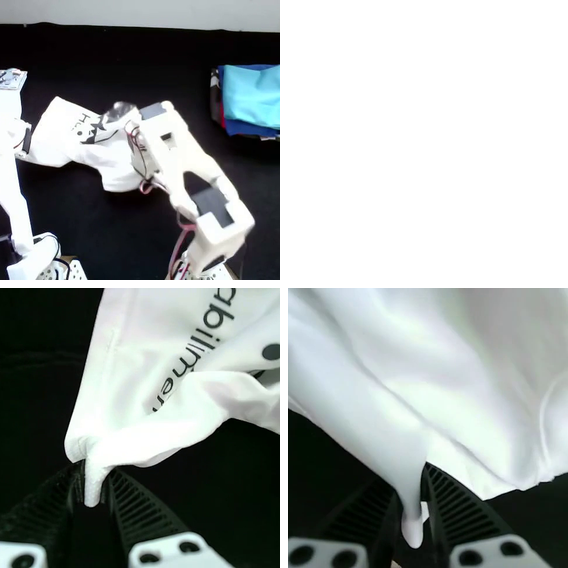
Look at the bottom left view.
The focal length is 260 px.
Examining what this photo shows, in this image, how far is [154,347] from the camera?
0.168 meters

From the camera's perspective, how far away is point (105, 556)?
20.6 centimetres

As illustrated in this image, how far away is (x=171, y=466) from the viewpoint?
0.193 meters

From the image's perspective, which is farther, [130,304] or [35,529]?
[130,304]

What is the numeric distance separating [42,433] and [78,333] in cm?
7.5

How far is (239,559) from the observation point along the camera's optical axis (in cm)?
20.7

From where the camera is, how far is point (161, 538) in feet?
0.270

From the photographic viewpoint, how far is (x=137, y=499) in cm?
10.3

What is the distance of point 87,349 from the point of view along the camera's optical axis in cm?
17.5

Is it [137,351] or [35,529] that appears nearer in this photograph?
[35,529]

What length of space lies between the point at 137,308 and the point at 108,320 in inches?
0.77

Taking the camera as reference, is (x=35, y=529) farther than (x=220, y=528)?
No

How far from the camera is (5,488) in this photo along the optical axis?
0.197 meters

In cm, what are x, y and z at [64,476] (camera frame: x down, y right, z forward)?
(2.1, -3.3, 11.3)

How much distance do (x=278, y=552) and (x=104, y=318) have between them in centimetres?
20.8

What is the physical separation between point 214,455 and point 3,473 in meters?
0.156

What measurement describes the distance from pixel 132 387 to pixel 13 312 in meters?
0.095

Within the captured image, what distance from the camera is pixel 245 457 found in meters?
0.190

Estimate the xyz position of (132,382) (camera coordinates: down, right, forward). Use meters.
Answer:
(-0.029, -0.005, 0.166)

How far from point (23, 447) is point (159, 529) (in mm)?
140

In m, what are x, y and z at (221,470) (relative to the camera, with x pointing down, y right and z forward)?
(0.030, 0.057, 0.193)
